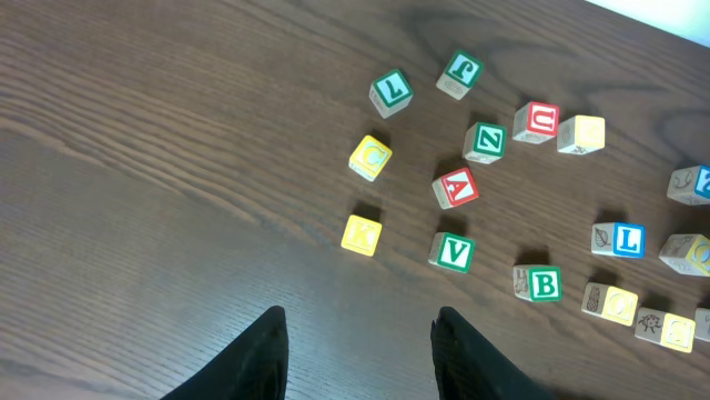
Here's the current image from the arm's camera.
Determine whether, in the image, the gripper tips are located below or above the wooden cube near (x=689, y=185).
The gripper tips appear below the wooden cube near (x=689, y=185) in the image.

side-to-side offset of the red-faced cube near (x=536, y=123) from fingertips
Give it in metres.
0.171 metres to the right or so.

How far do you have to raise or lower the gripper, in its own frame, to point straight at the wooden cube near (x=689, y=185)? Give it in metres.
You'd move 0.069 metres down.

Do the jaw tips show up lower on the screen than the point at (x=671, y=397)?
No.

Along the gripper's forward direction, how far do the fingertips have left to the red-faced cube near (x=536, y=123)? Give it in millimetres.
Around 269 millimetres forward.

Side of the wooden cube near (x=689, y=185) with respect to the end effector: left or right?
I'd say right.

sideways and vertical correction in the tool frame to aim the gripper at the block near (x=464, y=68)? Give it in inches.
Move the gripper 4.0 inches to the right and 1.3 inches up.

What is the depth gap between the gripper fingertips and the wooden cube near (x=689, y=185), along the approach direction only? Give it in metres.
About 0.254 metres.

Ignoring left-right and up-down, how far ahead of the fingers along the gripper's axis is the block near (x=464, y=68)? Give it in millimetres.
295 millimetres forward.

